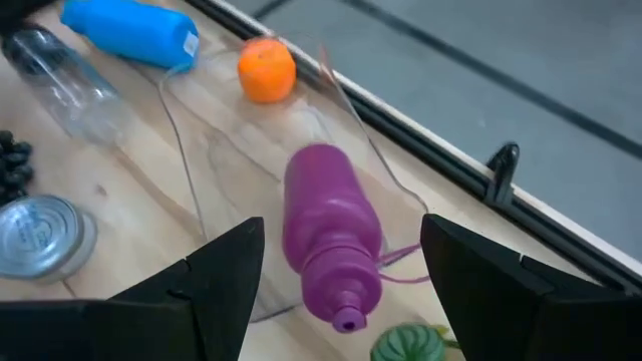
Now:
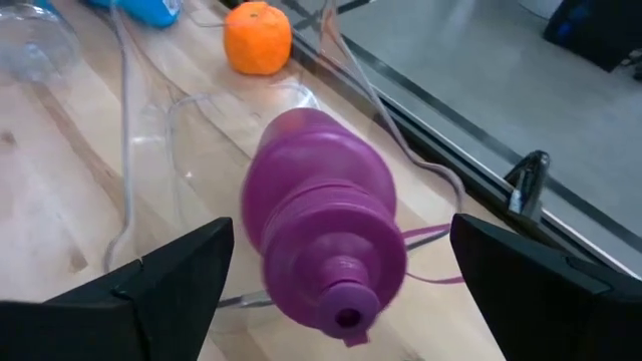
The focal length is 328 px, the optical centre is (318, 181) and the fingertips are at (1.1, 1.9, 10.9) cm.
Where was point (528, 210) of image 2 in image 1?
[501, 196]
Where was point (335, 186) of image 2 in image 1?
[341, 247]
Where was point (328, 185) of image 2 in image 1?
[337, 247]
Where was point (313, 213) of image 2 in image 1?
[329, 271]
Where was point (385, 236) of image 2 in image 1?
[369, 279]
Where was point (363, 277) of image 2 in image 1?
[357, 302]
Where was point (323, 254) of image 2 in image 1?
[335, 290]
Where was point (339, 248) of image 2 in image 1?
[344, 287]
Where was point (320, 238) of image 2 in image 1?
[333, 282]
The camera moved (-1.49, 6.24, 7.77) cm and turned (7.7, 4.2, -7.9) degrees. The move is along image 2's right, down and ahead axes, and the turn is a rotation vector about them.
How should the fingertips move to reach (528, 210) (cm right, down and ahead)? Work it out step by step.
In image 1: (501, 196)
Lens distortion: small
Without the rotation = (501, 196) rotated by (-7.7, -4.2, 7.9) degrees = (467, 262)
Parallax in x = 467 − 528 = -61 px
Pixels from centre = 467 − 318 = 149 px
Depth = (focal length × move right − pixels from centre × move ahead) / parallax = (328 × (-1.49) − 149 × 7.77) / (-61) = (-488.72 − 1157.73) / (-61) = -1646.45 / (-61) = 27.0 cm
Right of the camera ≈ 17.5 cm
Down from the camera ≈ 2.4 cm
Offset = (right, down, depth) − fingertips = (17.5, 2.4, 27.0) − (1.1, 1.9, 10.9) = (16.4, 0.5, 16.1) cm
Between the fingers? no
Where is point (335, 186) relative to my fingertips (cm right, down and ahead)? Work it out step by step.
In image 1: (341, 247)
Lens distortion: small
Without the rotation = (341, 247) rotated by (-7.7, -4.2, 7.9) degrees = (305, 295)
Parallax in y = 295 − 186 = 109 px
Pixels from centre = 295 − 181 = 114 px
Depth = (focal length × move down − pixels from centre × move ahead) / parallax = (328 × 6.24 − 114 × 7.77) / 109 = (2046.72 − 885.78) / 109 = 1160.94 / 109 = 10.7 cm
Right of the camera = (x − centre x) × depth / focal length = (335 − 318) × 10.7 / 328 = 0.6 cm
Down from the camera = (y − centre y) × depth / focal length = (186 − 181) × 10.7 / 328 = 0.2 cm
Offset = (right, down, depth) − fingertips = (0.6, 0.2, 10.7) − (1.1, 1.9, 10.9) = (-0.5, -1.7, -0.2) cm
Between the fingers? maybe
